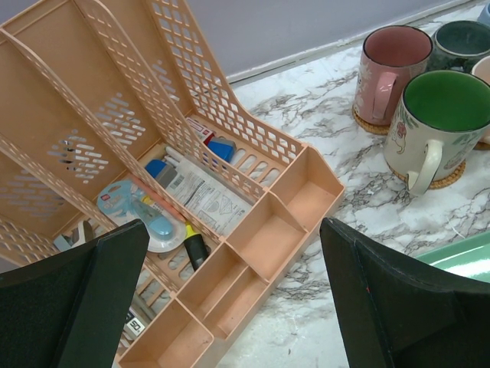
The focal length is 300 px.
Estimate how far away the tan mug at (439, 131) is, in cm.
36.4
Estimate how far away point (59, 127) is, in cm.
38.9
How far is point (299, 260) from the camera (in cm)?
40.5
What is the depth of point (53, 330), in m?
0.08
